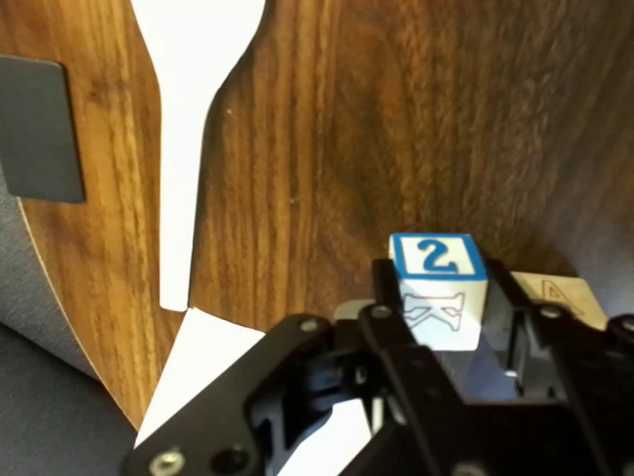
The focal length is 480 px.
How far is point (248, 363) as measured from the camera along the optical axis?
105mm

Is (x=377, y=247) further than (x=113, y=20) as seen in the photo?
Yes

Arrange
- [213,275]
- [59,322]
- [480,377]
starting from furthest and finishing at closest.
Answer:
[59,322]
[480,377]
[213,275]

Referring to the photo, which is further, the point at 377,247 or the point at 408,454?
the point at 377,247

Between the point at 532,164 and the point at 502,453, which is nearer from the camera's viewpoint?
the point at 502,453

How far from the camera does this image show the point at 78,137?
0.171 meters

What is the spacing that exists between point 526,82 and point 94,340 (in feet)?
0.664

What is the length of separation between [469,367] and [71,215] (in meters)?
0.176

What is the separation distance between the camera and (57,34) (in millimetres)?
153

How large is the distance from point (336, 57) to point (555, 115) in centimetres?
7.3

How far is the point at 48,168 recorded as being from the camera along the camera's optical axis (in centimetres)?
17.5

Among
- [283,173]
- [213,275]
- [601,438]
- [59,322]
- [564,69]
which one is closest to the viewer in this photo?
[601,438]

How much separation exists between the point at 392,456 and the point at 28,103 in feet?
0.512

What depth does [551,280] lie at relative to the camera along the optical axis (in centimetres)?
18.1

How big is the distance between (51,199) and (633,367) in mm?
190

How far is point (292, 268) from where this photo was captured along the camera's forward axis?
19.3 cm

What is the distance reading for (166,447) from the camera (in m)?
0.084

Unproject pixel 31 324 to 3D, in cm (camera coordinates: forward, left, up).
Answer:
(106.4, 60.0, -18.2)

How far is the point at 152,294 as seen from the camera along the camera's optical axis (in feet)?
0.671

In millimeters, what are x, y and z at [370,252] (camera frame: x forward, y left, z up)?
(187, -21, -6)

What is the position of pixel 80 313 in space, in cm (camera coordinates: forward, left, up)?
(21.3, 10.0, -3.2)

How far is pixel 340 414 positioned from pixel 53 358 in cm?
104.8

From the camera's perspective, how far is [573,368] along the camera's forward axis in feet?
0.305
